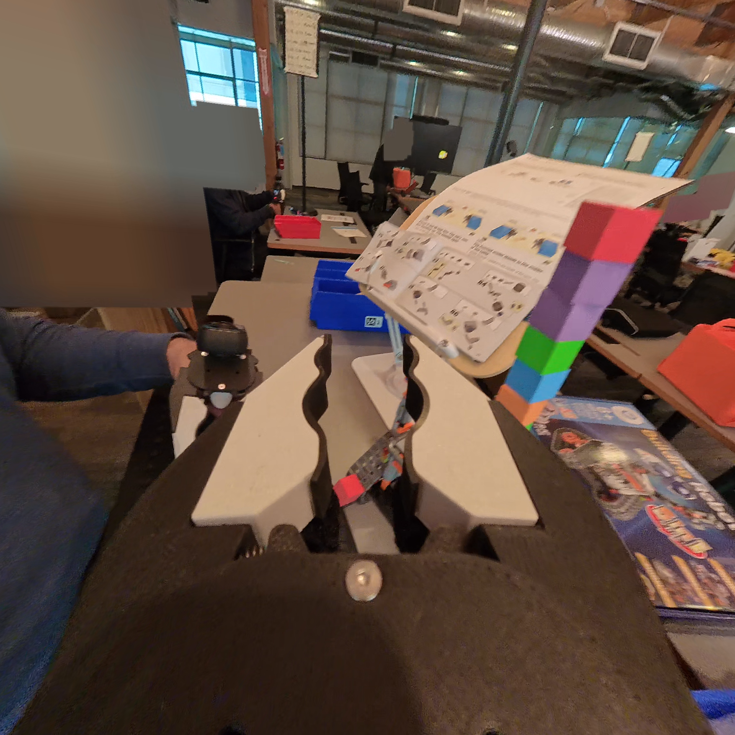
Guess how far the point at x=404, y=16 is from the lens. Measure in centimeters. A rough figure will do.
354 centimeters or so.
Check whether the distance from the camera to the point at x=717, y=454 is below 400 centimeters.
yes
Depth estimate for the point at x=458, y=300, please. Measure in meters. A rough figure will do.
Roughly 0.45 meters.
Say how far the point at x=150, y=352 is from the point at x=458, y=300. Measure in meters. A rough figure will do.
About 0.43 meters, straight-line.
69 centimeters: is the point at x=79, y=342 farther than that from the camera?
no
